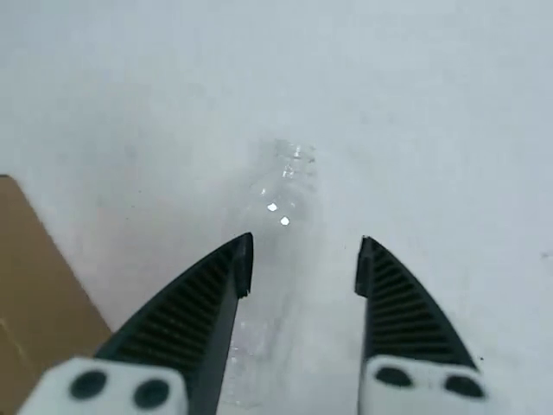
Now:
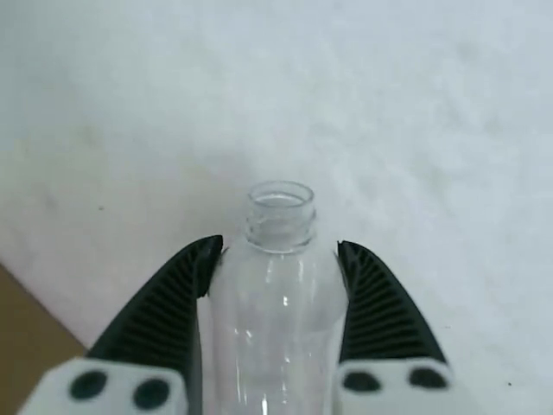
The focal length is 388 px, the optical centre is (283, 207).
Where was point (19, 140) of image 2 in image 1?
[95, 181]
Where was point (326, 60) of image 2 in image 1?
[284, 109]
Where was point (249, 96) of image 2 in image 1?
[237, 137]
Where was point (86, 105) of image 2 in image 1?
[138, 154]
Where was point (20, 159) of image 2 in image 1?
[94, 194]
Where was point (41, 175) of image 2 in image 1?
[106, 205]
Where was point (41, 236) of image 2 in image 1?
[99, 251]
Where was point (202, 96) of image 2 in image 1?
[208, 140]
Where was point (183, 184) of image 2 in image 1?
[196, 203]
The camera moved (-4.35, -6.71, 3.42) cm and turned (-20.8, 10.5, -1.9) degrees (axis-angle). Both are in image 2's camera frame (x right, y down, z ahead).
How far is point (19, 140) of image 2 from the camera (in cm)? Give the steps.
Same point in image 1: (95, 181)
Lens distortion: small
With the camera's turn undone = (95, 181) rotated by (20.8, -10.5, 1.9) degrees = (-27, 6)
Parallax in y = 6 - 140 = -134 px
Pixels from centre = 6 - 207 = -201 px
Depth = (focal length * move down - pixels from centre * move ahead) / parallax = (388 * (-6.71) - (-201) * 3.42) / (-134) = (-2603.48 - (-687.42)) / (-134) = -1916.06 / (-134) = 14.3 cm
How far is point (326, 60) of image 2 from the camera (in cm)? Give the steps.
Same point in image 1: (284, 109)
Lens distortion: small
With the camera's turn undone = (284, 109) rotated by (20.8, -10.5, 1.9) degrees = (211, -70)
Parallax in y = -70 - 60 = -130 px
Pixels from centre = -70 - 207 = -277 px
Depth = (focal length * move down - pixels from centre * move ahead) / parallax = (388 * (-6.71) - (-277) * 3.42) / (-130) = (-2603.48 - (-947.34)) / (-130) = -1656.14 / (-130) = 12.7 cm
